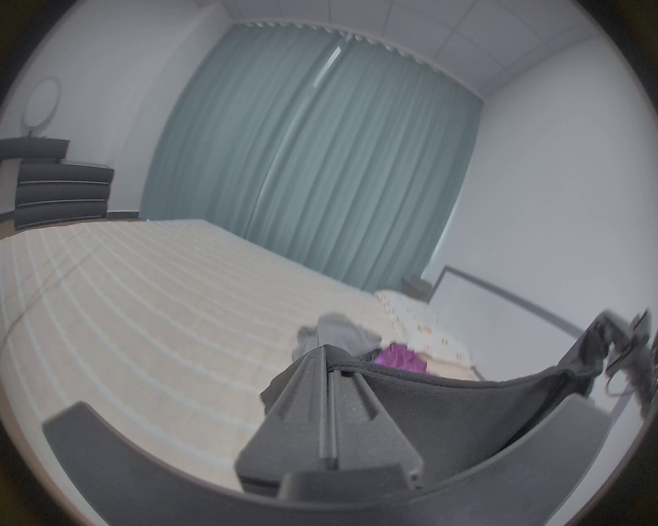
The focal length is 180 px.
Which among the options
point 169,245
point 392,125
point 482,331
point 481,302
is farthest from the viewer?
point 392,125

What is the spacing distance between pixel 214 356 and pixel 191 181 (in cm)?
190.7

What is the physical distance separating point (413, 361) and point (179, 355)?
61.2cm

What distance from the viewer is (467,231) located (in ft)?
3.918

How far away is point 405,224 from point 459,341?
1.085m

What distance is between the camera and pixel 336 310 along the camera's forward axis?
0.810 metres

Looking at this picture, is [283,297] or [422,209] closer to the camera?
[283,297]

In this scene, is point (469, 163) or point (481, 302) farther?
point (469, 163)

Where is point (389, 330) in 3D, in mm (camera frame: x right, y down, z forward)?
(306, 337, 831)

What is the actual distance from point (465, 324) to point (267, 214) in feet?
5.600

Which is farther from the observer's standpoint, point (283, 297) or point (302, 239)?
point (302, 239)

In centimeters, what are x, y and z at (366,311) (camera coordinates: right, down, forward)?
(21.3, 27.0, 96.1)

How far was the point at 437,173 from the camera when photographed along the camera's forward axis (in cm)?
139.6

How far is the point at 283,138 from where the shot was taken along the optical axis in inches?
53.30

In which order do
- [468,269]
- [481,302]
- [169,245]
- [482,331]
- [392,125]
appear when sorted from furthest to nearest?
1. [392,125]
2. [468,269]
3. [481,302]
4. [482,331]
5. [169,245]

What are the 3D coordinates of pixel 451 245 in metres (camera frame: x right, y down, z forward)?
(1.062, -0.151, 1.352)

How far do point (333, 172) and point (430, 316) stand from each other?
4.373ft

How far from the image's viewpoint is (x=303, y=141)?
1.362 metres

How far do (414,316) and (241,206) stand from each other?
1620 millimetres

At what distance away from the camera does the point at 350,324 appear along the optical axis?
501 mm

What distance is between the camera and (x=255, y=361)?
368mm

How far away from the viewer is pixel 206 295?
49.4 centimetres

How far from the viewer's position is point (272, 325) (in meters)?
0.523
